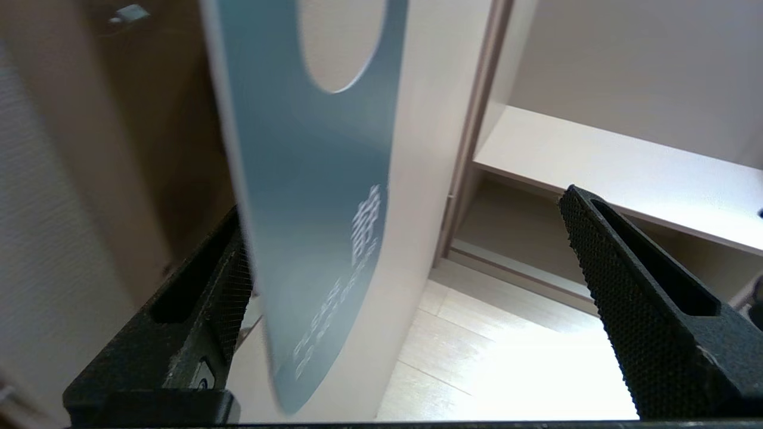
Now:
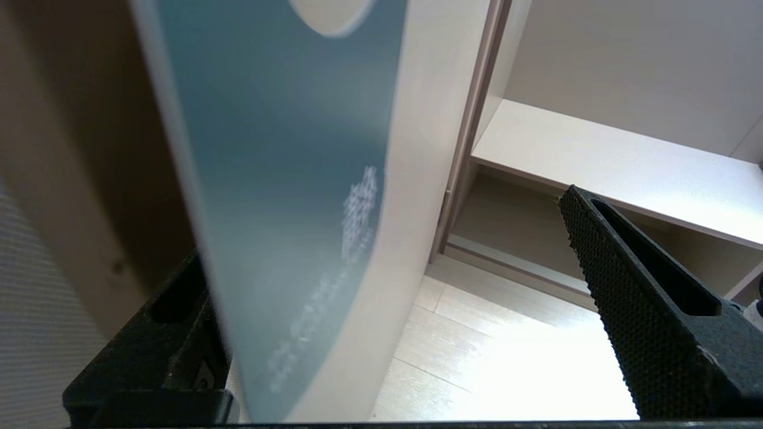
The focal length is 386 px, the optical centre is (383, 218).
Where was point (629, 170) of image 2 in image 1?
[631, 176]
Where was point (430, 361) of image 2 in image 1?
[431, 364]
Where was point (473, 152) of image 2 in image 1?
[476, 158]
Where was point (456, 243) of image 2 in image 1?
[459, 248]
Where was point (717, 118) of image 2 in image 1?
[721, 124]
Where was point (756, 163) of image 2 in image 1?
[758, 168]
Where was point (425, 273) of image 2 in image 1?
[429, 277]
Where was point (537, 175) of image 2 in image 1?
[539, 181]
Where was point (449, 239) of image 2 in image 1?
[453, 244]
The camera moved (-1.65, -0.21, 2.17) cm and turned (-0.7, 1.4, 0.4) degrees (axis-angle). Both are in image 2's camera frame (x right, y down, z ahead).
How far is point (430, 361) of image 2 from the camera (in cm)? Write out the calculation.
Same point in image 1: (431, 364)
Lens distortion: small
Without the rotation = (431, 364) rotated by (0.7, -1.4, -0.4) degrees = (422, 358)
Shift in x = 422 − 430 = -8 px, too small to triangulate
Depth ≈ 107.4 cm
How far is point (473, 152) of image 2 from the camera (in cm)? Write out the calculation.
Same point in image 1: (476, 158)
Lens distortion: small
Without the rotation = (476, 158) rotated by (0.7, -1.4, -0.4) degrees = (466, 153)
Shift in x = 466 − 473 = -7 px, too small to triangulate
Depth ≈ 112.0 cm
